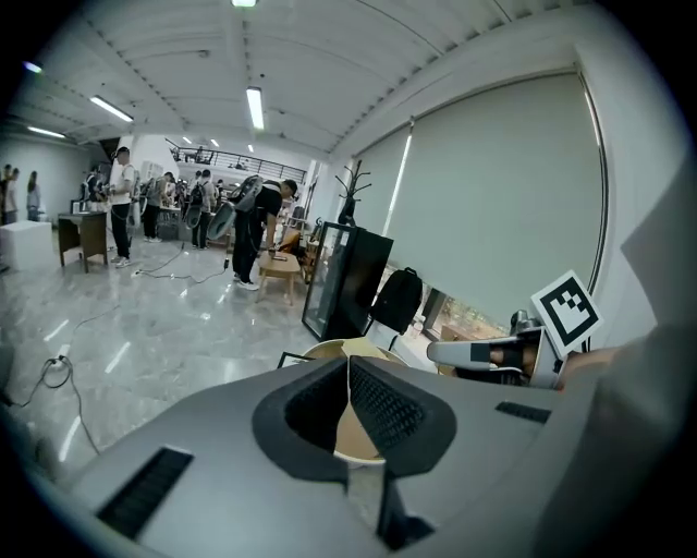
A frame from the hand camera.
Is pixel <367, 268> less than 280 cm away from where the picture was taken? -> Yes.
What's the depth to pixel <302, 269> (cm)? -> Around 349.9 cm.
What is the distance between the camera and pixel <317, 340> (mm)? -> It's about 1518 mm away.
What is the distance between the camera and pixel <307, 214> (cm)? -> Pixel <307, 214> sits about 452.0 cm away.
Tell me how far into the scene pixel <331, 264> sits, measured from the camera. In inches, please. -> Around 55.1 in.
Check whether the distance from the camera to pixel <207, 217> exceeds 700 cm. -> No.
